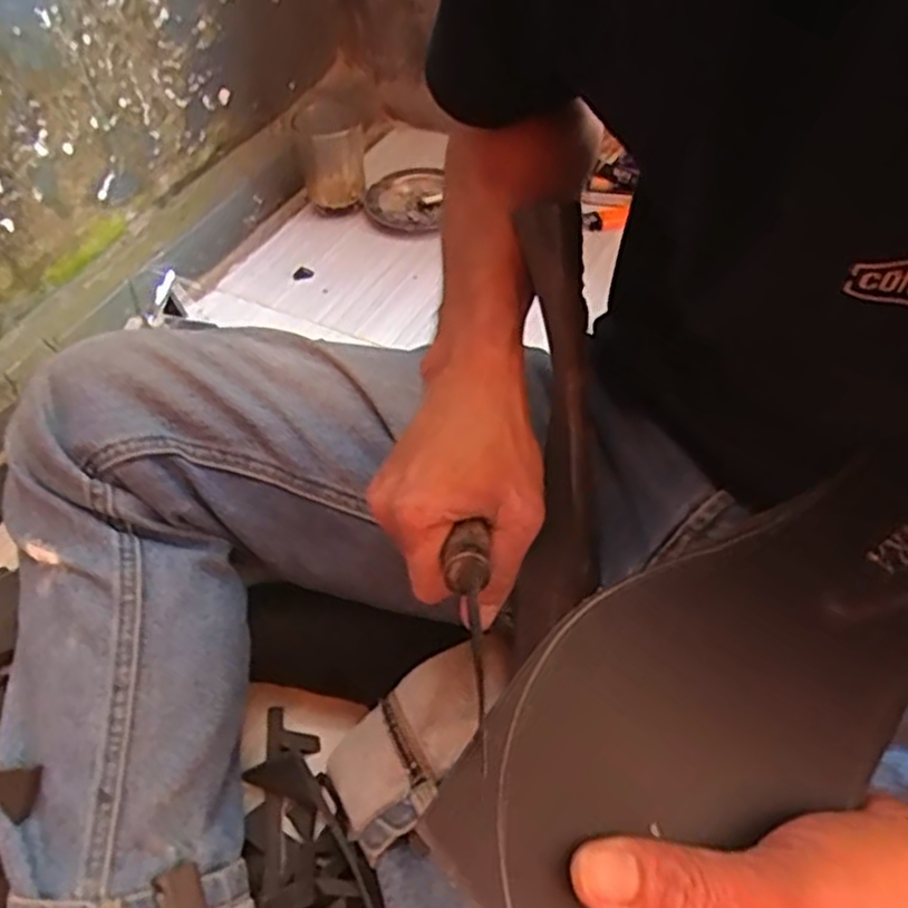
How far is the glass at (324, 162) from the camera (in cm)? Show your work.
Opposite edges: (321, 97), (343, 212)
Actual span ≈ 12.1 cm
Apparent span = √((343 − 321)² + (212 − 97)²) = 117 px
Focal length ≈ 780 px
Distance = focal length × actual span ÷ apparent span = 780 × 12.1 ÷ 117 = 80.7 cm
